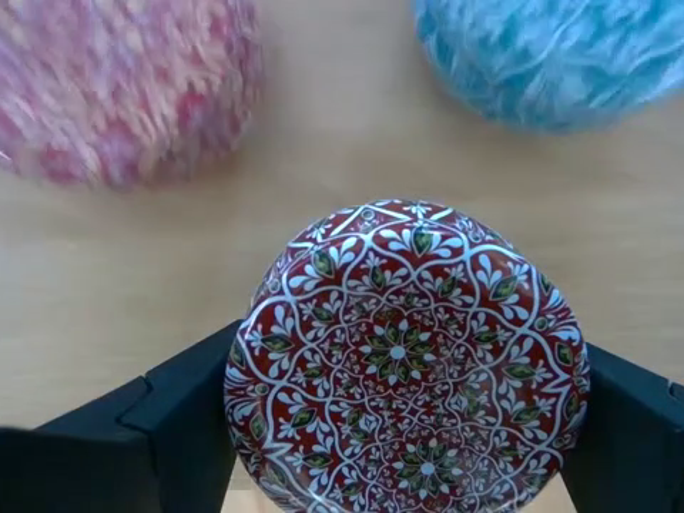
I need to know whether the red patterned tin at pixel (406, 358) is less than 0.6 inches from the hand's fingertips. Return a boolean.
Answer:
false
